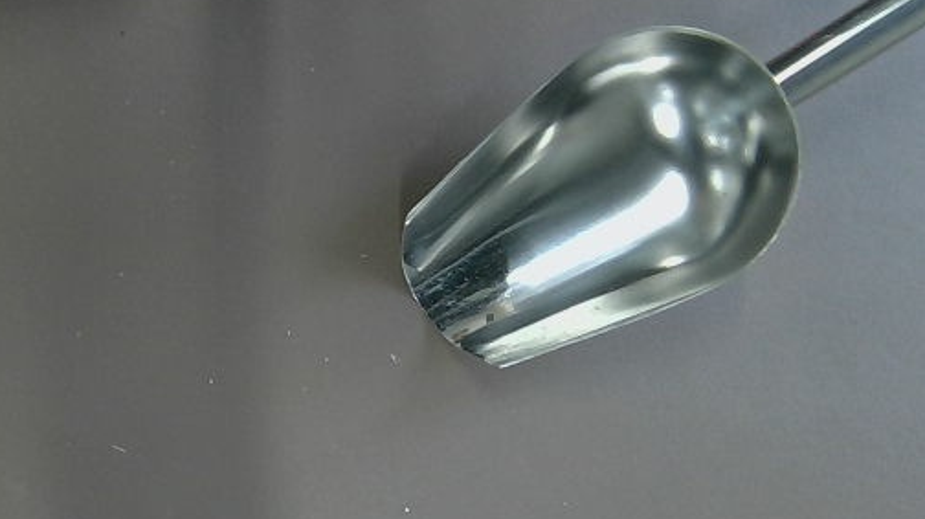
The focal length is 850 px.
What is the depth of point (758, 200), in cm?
31.0
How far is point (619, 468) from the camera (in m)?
0.35
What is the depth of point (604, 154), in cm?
31.9
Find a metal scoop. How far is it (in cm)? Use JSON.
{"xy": [599, 200], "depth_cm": 32.2}
